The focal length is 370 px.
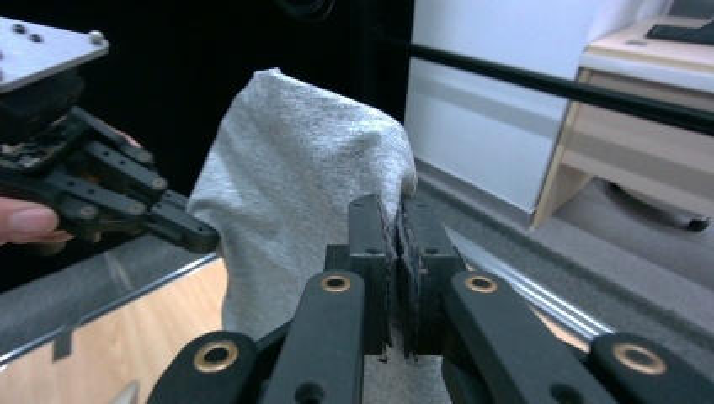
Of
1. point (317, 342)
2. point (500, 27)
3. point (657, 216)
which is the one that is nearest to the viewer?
point (317, 342)

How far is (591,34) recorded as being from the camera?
1.096 meters

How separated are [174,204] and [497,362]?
0.218 meters

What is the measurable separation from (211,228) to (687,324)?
4.922ft

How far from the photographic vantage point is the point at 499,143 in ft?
4.871

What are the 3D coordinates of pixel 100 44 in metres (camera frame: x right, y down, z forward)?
(-0.130, -0.081, 0.185)

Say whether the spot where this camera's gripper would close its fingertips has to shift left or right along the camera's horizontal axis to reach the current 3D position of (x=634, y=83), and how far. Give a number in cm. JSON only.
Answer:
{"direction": "right", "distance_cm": 79.7}

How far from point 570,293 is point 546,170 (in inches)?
18.05

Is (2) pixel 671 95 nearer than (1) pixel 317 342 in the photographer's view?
No

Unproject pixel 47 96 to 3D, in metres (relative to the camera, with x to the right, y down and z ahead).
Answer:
(-0.156, -0.054, 0.184)

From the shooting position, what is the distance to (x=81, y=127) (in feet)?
0.694

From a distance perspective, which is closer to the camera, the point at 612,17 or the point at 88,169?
the point at 88,169

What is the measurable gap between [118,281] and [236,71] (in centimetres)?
89.0

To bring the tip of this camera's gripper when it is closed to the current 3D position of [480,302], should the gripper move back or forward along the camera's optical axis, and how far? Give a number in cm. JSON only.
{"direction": "back", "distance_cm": 4.7}

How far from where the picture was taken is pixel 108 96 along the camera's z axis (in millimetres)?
1133

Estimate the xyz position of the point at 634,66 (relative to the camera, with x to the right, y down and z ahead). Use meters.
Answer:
(0.788, -0.386, 1.025)

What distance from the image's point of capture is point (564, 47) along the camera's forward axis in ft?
3.746

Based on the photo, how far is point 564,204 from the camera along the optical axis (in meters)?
1.642

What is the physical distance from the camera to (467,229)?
1.542 m

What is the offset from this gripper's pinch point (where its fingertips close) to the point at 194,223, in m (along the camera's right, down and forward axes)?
(-0.103, 0.004, 0.100)

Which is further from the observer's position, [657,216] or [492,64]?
[657,216]

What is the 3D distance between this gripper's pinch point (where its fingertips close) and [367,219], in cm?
1.7

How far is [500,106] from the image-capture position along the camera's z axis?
141.1 cm

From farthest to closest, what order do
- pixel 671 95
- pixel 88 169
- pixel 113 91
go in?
pixel 113 91 > pixel 671 95 > pixel 88 169

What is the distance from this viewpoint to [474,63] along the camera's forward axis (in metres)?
1.097

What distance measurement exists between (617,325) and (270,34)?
60.43 inches

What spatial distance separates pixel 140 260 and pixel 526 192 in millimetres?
1570
